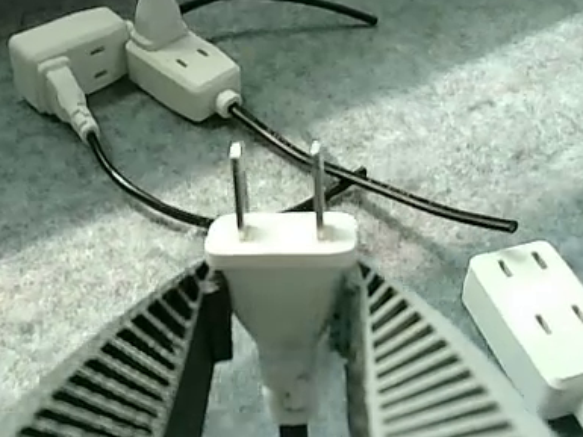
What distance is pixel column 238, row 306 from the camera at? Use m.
0.125 metres.
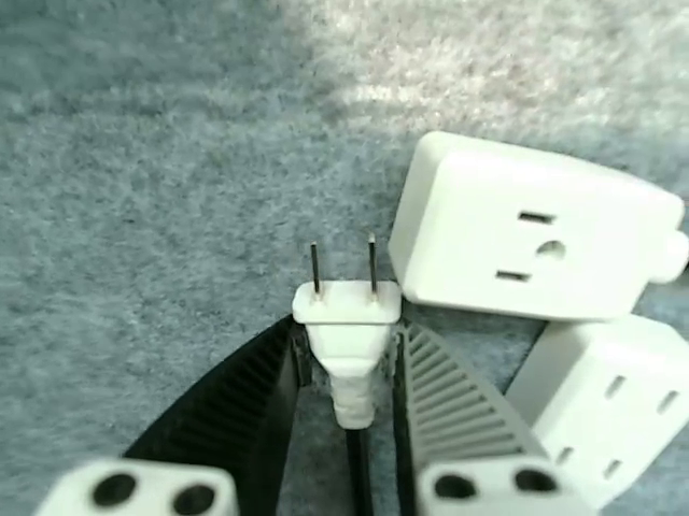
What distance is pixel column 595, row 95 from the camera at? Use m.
0.110 metres.
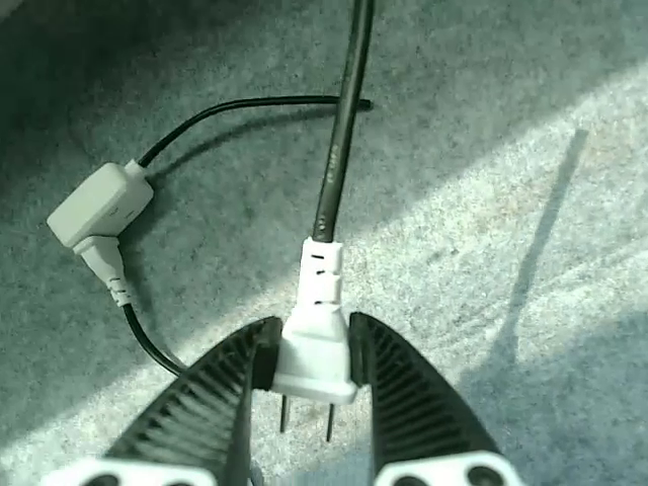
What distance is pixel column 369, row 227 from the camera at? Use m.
0.225 metres.
